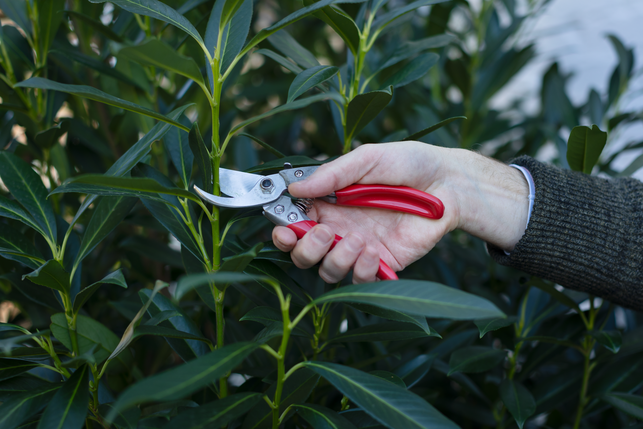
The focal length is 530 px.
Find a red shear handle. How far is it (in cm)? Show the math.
Pixel: (309, 224)
Endpoints: (291, 223), (397, 277)
Size in the image = √((397 − 291)² + (277 − 223)²) = 119 px
Actual size ≈ 9.5 cm
Distance = focal length × actual size / size in the image = 530 × 9.5 / 119 = 42.3 cm
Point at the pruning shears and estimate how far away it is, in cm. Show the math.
Pixel: (298, 209)
Endpoints: (194, 188), (443, 213)
Size in the image = √((443 − 194)² + (213 − 188)²) = 250 px
Actual size ≈ 20.6 cm
Distance = focal length × actual size / size in the image = 530 × 20.6 / 250 = 43.7 cm
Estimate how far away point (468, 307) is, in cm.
29.8
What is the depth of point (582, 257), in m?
0.478
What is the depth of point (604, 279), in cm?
48.1
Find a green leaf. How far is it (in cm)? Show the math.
Pixel: (415, 299)
Endpoints: (315, 299), (502, 313)
Size in the image = √((502 − 315)² + (313 − 299)²) = 188 px
Actual size ≈ 10.9 cm
Distance = focal length × actual size / size in the image = 530 × 10.9 / 188 = 30.7 cm
